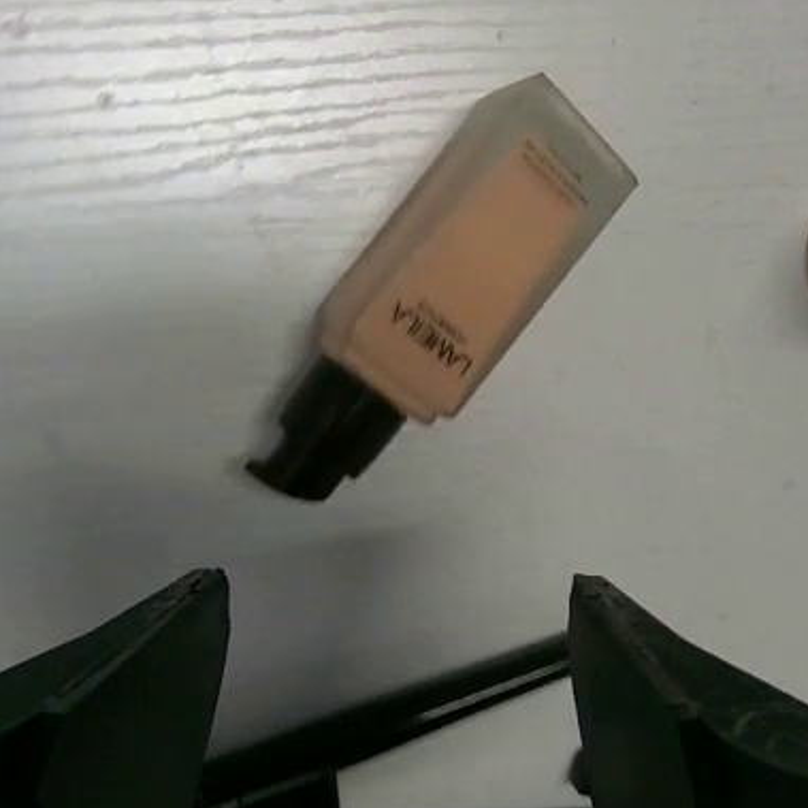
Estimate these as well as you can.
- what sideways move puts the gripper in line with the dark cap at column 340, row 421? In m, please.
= left by 0.013
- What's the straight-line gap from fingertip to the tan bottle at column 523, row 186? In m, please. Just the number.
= 0.085
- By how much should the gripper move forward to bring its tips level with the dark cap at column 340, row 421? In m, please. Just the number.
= 0.042
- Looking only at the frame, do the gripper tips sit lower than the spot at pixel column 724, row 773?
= no
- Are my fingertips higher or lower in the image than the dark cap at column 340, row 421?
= lower
